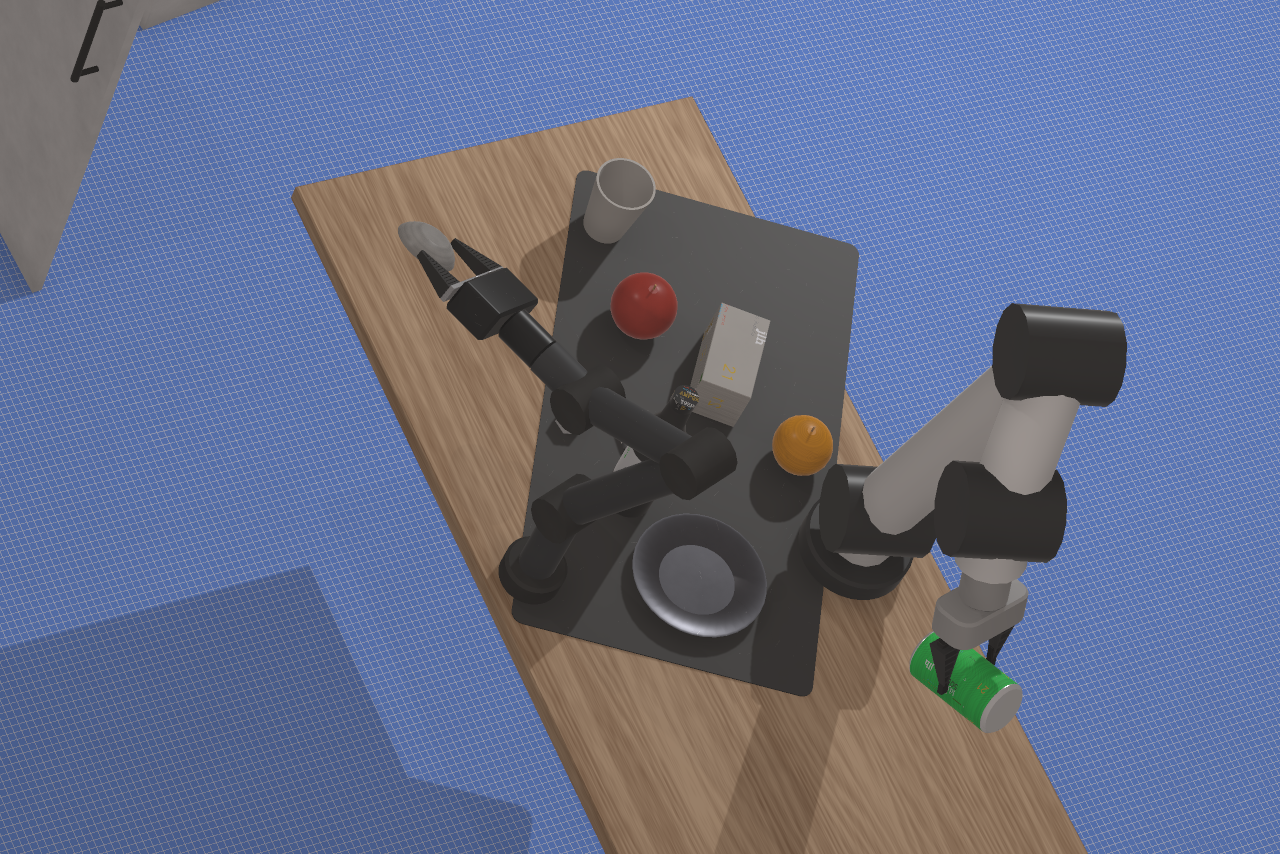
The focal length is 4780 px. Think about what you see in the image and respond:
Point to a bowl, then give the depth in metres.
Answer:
(427, 242), 5.387 metres

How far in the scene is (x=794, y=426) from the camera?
5.741 m

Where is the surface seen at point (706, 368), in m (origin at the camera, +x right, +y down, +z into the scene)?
(0.080, -0.070, 5.739)

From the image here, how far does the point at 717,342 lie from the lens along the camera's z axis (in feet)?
18.910

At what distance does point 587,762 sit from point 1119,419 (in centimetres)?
156.0

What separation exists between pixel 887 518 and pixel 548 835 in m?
0.826

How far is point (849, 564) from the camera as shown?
18.687ft

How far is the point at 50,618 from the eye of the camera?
240.70 inches

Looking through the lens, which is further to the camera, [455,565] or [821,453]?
[455,565]

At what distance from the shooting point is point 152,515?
6.238 metres

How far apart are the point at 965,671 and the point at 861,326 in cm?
146.6

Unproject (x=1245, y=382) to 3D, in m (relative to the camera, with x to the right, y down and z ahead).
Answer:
(0.875, -0.064, 6.907)

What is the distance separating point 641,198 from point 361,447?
724mm

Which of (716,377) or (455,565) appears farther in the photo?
(455,565)

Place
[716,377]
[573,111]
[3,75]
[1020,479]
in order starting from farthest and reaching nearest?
[573,111], [3,75], [716,377], [1020,479]

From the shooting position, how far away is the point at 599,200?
5.808 m

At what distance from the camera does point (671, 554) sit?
5.664m

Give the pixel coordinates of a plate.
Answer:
[699,575]

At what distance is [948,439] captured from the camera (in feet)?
17.642
